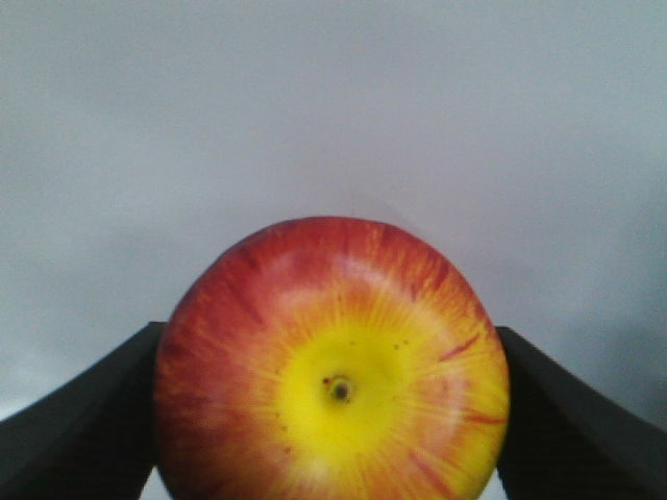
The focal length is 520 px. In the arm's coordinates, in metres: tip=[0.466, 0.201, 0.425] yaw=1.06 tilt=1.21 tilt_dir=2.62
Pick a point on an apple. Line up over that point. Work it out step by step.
Apple: pixel (334, 353)
Going straight down, the gripper lands at: (329, 359)
Gap right in the picture ≈ -0.001 m
Gap up in the picture ≈ -0.015 m
Picture right, in the arm's axes = (cos(yaw), sin(yaw)) = (cos(1.06), sin(1.06)) = (0.489, 0.872)
Picture up, in the arm's axes = (-sin(yaw), cos(yaw)) = (-0.872, 0.489)
Move = gap right × picture right + gap up × picture up = -0.001 × (0.489, 0.872) + (-0.015) × (-0.872, 0.489) = (0.013, -0.008) m
Target = tip + move = (0.466, 0.201) + (0.013, -0.008) = (0.479, 0.193) m
Distance to move = √(0.013² + (-0.008)²) = 0.015 m
Lined up before the move (within 0.02 m)? 0.015 < 0.02, so yes
